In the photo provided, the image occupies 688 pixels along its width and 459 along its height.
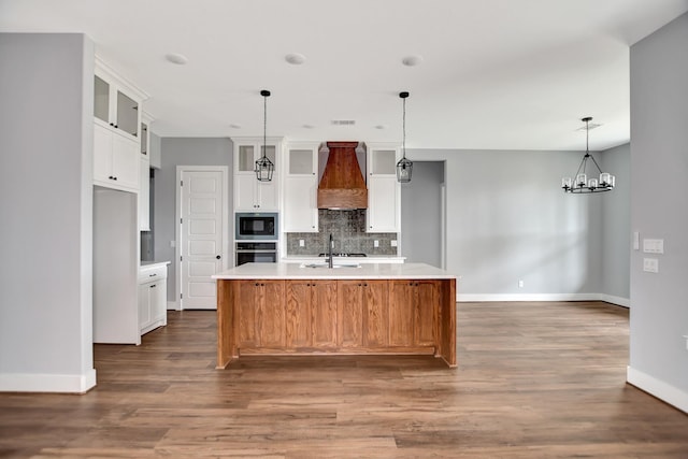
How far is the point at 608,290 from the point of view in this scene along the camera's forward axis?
662 cm

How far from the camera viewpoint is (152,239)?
584 centimetres

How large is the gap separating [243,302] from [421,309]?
68.6 inches

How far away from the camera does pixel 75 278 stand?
2.86 metres

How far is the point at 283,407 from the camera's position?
8.60ft

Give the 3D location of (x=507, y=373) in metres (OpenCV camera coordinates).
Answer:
(1.44, 1.27, 3.29)

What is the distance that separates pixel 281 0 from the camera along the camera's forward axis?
8.04 feet

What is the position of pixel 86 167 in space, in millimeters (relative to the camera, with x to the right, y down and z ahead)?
(-2013, -487, 2920)

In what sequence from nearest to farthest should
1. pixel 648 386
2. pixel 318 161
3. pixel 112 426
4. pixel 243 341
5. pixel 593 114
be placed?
pixel 112 426 < pixel 648 386 < pixel 243 341 < pixel 593 114 < pixel 318 161

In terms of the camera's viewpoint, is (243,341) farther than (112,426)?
Yes

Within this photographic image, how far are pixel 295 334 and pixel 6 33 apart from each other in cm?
338

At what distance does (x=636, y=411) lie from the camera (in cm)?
259

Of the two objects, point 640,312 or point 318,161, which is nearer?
point 640,312

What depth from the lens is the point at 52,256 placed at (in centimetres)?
285

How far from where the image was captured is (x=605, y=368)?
3418 mm

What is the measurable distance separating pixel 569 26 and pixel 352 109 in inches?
93.4

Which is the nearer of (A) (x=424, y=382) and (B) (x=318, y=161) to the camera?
(A) (x=424, y=382)

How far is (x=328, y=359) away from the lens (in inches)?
142

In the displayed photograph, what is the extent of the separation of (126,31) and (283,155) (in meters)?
3.28

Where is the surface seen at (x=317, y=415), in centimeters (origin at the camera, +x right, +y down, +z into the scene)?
(-18, 125, 251)

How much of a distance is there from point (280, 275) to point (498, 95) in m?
3.02

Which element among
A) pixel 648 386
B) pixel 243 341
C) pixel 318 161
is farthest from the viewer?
pixel 318 161

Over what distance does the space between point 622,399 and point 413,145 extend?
15.0 ft
